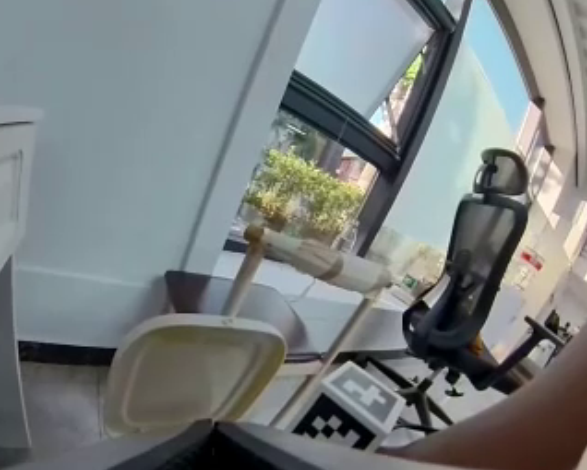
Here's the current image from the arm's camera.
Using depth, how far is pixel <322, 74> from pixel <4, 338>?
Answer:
138.5 cm
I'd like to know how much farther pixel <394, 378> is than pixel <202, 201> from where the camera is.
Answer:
65.1 cm
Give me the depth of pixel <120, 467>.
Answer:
4.5 cm
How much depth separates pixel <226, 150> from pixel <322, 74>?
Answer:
49.1 cm
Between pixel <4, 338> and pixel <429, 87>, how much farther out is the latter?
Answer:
115.6 cm
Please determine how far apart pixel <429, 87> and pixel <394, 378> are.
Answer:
149.5 cm
